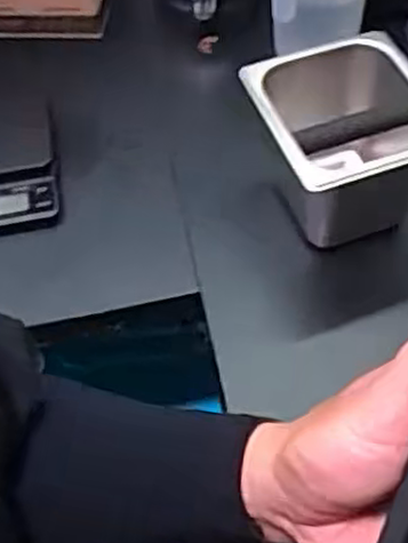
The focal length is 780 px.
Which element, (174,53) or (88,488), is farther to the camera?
(174,53)

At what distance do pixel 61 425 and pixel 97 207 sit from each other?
482 mm

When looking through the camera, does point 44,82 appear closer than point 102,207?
No

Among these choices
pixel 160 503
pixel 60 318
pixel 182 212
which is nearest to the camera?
pixel 160 503

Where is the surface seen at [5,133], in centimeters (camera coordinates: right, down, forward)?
(-25.6, -17.9, 100.4)

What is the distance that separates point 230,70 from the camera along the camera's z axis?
0.94 m

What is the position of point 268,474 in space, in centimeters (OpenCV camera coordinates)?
(2.7, 8.5, 33.2)

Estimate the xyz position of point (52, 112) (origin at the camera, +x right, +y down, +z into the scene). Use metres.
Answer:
(-0.194, -0.204, 0.993)

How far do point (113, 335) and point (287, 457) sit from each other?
507mm

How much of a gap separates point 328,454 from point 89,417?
18.4 centimetres

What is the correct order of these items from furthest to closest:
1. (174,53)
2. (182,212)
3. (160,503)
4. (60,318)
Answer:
(174,53) > (182,212) > (60,318) > (160,503)

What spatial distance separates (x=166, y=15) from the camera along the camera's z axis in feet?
3.43

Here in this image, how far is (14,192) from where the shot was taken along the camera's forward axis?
0.84m

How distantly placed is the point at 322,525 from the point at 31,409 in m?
0.18

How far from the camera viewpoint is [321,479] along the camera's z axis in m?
0.30

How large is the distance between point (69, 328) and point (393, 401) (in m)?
0.56

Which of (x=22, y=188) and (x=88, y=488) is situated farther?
(x=22, y=188)

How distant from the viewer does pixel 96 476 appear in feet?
1.43

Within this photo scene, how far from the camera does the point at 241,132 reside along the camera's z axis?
2.961ft

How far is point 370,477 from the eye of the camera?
11.27 inches

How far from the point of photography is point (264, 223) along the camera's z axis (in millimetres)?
848

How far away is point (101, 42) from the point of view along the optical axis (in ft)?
3.28

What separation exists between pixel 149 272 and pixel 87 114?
0.886 feet
